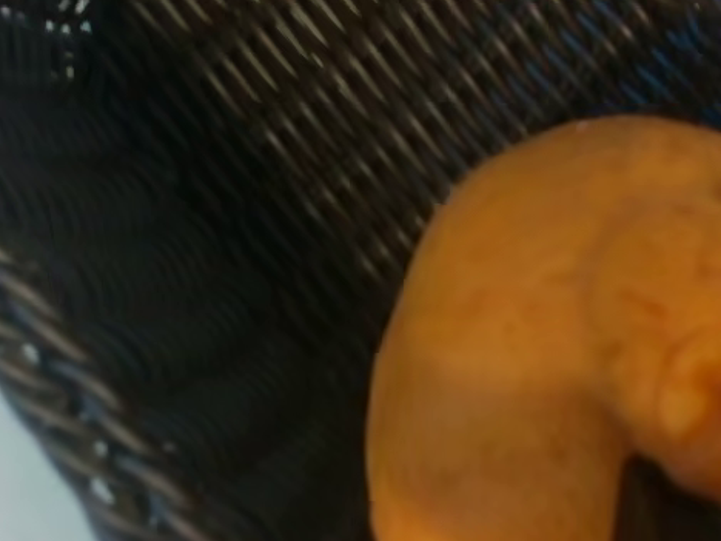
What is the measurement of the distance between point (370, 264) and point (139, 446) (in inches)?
3.56

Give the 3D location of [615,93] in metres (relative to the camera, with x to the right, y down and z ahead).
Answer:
(0.068, -0.047, 0.211)

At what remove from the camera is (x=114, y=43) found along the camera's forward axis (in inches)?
8.81

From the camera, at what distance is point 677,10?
21.0 centimetres

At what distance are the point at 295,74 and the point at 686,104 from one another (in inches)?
4.13

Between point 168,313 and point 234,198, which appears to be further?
point 234,198

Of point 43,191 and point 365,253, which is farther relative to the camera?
point 365,253

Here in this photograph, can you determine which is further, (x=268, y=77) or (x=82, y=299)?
(x=268, y=77)

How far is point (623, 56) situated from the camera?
21.1 centimetres

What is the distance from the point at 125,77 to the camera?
0.222m

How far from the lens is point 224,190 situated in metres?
0.219

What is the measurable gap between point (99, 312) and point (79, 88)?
89mm

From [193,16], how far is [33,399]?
0.408 feet

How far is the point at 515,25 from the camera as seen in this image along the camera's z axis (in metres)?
0.214

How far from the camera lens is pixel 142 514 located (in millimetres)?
139

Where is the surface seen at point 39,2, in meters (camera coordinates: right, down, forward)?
(-0.085, -0.071, 0.211)

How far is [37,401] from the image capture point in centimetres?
14.4

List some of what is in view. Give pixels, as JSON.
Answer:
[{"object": "orange", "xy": [555, 373]}]
